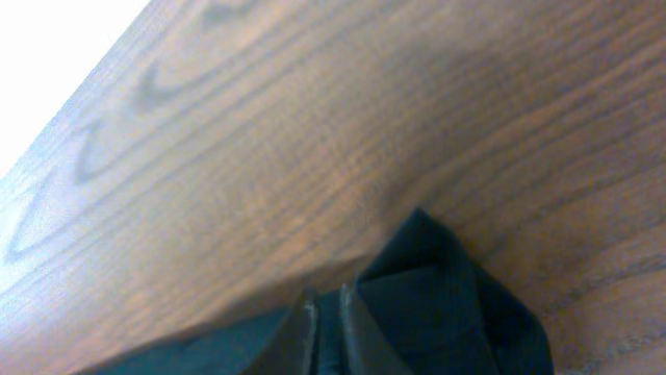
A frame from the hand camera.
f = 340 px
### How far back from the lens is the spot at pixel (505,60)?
The spot at pixel (505,60) sits about 11.8 centimetres away.

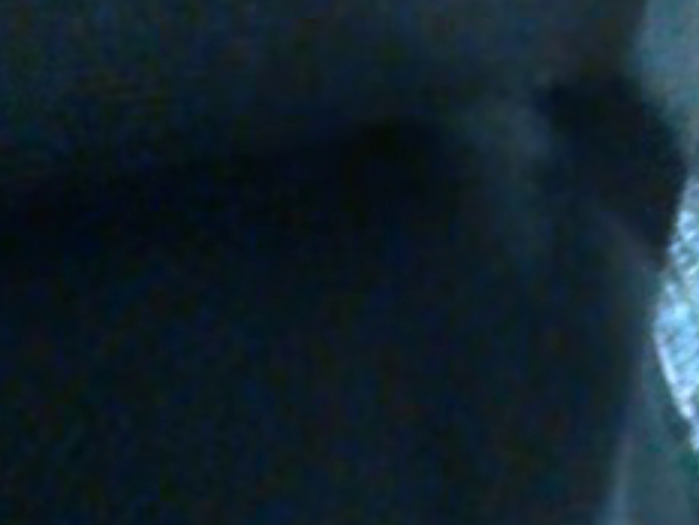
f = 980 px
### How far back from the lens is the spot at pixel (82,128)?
The spot at pixel (82,128) sits about 7.9 centimetres away.

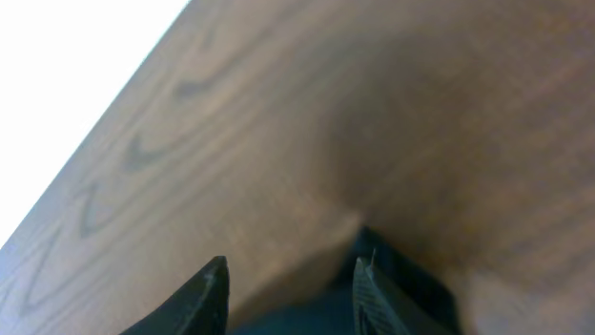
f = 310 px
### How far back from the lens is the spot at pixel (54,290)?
The spot at pixel (54,290) sits about 30.1 centimetres away.

